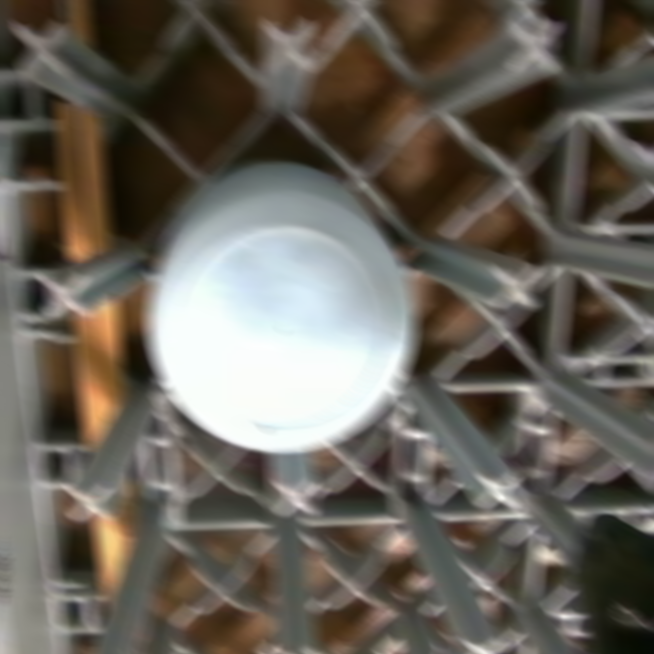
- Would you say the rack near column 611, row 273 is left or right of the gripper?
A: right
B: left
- A
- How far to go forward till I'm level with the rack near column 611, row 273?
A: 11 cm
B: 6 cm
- A
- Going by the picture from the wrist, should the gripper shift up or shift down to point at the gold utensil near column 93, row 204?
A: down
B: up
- B
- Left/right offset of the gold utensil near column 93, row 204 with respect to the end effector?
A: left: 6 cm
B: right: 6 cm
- A
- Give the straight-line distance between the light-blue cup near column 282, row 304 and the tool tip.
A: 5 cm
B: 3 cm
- A
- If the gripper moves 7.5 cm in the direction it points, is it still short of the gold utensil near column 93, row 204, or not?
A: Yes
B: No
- A
